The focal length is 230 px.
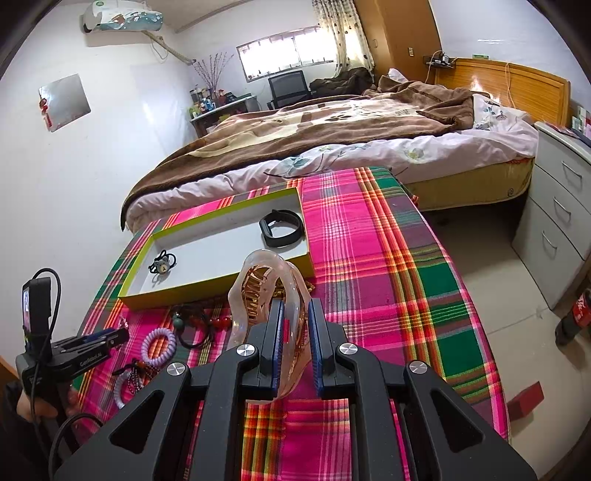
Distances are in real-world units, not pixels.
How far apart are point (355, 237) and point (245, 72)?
117.36 inches

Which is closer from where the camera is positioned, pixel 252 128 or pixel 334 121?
pixel 334 121

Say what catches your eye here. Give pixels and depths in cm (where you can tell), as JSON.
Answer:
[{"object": "bed", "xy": [331, 137], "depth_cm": 73.7}, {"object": "window", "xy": [287, 55]}]

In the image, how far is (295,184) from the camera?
0.411m

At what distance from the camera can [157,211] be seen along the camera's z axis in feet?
2.517

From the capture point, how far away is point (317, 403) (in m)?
0.143

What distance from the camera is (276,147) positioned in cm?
79.8

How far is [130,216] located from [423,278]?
102.8 cm

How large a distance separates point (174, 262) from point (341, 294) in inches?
10.08

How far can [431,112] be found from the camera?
818mm

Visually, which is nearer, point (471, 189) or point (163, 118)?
point (471, 189)

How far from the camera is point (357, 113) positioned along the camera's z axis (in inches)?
40.71

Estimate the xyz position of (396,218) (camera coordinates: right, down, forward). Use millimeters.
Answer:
(135, -40, 274)

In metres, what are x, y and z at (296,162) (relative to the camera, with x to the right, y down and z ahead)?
(0.007, -0.261, 0.658)

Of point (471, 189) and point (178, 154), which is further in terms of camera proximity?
point (178, 154)

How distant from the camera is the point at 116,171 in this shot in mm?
1250

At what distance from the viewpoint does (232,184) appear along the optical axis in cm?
70.2

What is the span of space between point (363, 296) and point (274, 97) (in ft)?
9.186
